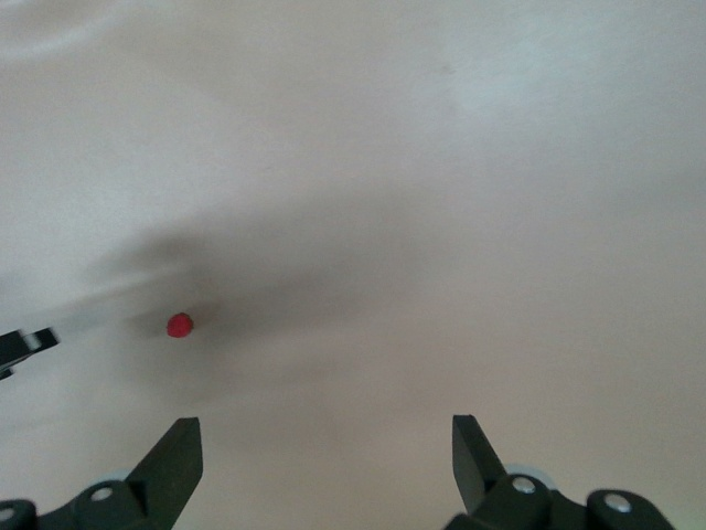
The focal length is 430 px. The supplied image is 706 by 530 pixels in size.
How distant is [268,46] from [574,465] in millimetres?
653

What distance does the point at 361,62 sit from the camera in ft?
1.53

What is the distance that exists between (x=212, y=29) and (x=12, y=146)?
1.038 feet

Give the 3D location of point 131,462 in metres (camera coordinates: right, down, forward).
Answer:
(-0.363, 0.317, 0.686)

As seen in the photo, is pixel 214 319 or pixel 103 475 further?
pixel 103 475

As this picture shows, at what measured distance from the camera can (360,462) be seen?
2.020ft

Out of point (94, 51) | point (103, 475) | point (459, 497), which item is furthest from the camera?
point (103, 475)

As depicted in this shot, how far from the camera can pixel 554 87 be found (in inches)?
17.60

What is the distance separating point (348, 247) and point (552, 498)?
1.450ft

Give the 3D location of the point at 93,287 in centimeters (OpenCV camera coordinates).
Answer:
(-37.0, 2.9, 59.7)

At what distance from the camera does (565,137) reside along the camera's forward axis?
46.0 centimetres

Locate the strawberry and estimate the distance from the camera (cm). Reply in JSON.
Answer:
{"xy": [180, 325], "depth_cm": 58.0}

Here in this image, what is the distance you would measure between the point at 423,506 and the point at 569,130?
0.54 m

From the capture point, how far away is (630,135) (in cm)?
45.0

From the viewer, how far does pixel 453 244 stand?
51.1cm

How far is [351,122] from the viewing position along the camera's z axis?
0.49 metres

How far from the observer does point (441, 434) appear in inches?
23.06

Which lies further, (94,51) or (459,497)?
(459,497)
